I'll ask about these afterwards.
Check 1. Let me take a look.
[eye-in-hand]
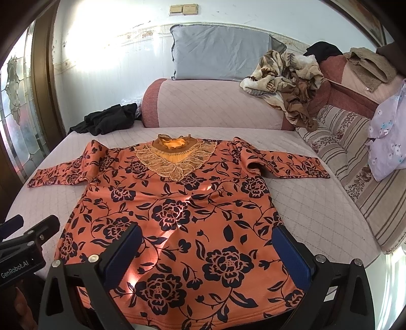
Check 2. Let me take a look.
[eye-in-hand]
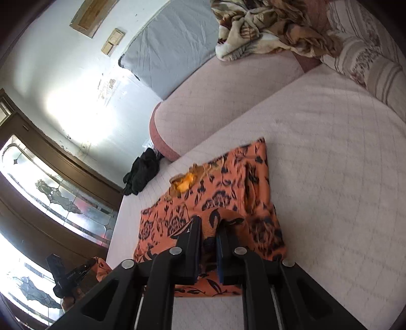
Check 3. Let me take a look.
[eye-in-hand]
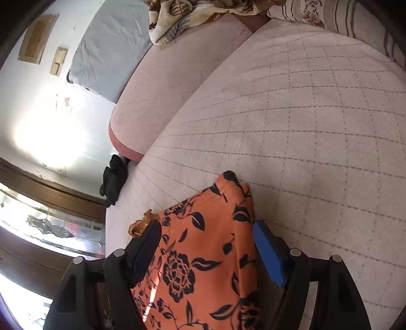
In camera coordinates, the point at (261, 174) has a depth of 17.0 cm.
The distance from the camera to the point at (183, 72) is 38.2 cm.
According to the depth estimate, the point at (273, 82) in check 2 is 40.9 cm from the camera.
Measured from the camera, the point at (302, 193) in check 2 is 20.1 cm away.
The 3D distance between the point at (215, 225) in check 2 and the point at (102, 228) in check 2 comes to 136.5 cm.
